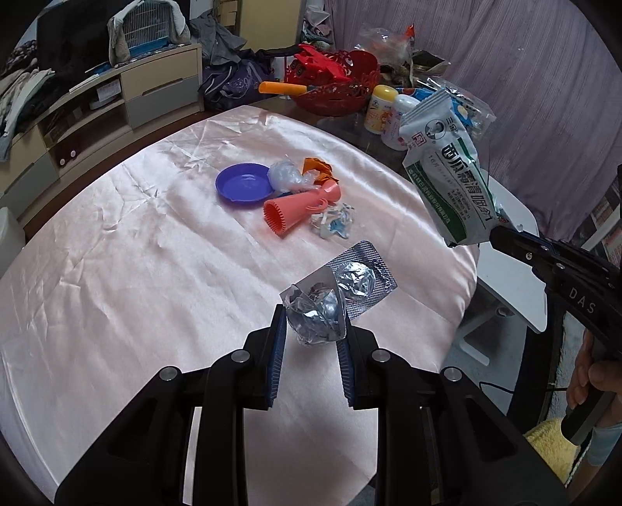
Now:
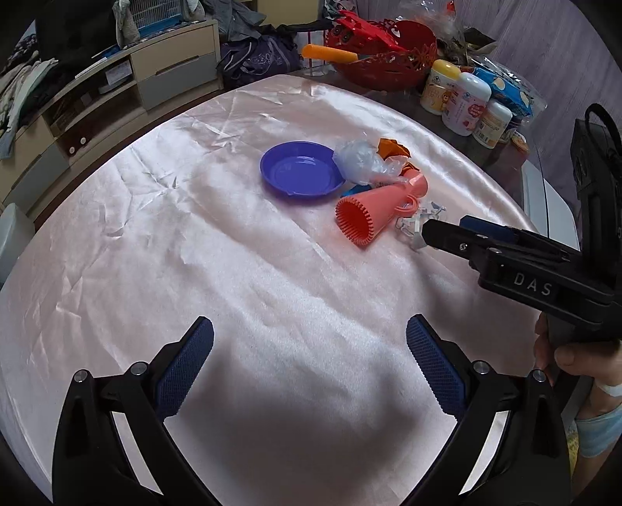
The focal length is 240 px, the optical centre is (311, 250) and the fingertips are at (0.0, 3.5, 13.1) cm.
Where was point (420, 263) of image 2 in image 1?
[327, 248]
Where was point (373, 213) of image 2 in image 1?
[286, 211]
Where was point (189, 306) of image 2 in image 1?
[160, 274]
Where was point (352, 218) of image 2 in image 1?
[272, 216]
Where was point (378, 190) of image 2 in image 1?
[294, 195]
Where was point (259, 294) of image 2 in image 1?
[207, 266]
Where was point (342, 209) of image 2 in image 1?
[267, 210]
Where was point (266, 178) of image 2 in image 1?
[218, 190]
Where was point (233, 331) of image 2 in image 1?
[187, 289]
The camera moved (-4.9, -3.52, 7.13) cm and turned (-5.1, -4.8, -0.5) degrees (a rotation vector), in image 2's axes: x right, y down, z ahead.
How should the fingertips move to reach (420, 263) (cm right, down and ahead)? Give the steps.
Match in image 1: (327, 248)
Lens distortion: too large to triangulate
Depth ≈ 18.0 cm
Right of the camera ≈ 8.8 cm
Down from the camera ≈ 1.0 cm
Offset = (right, down, depth) - fingertips = (8.8, 1.0, 18.0) - (0.0, 3.5, 13.1) = (8.8, -2.5, 4.9) cm
Between the fingers? no
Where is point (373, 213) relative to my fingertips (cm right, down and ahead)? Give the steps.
Match in image 1: (286, 211)
Lens distortion: small
Without the rotation = (286, 211) rotated by (5.1, 4.8, 0.5) degrees = (306, 189)
Shift in x = 306 - 373 = -67 px
Pixels from centre = 306 - 311 = -5 px
Depth = (focal length × move right - pixels from centre × move ahead) / shift = (240 × (-4.9) - (-5) × 7.13) / (-67) = (-1176 - (-35.65)) / (-67) = -1140.35 / (-67) = 17.0 cm
Right of the camera ≈ 4.5 cm
Down from the camera ≈ -2.8 cm
Offset = (right, down, depth) - fingertips = (4.5, -2.8, 17.0) - (0.0, 3.5, 13.1) = (4.5, -6.3, 3.9) cm
Between the fingers? no
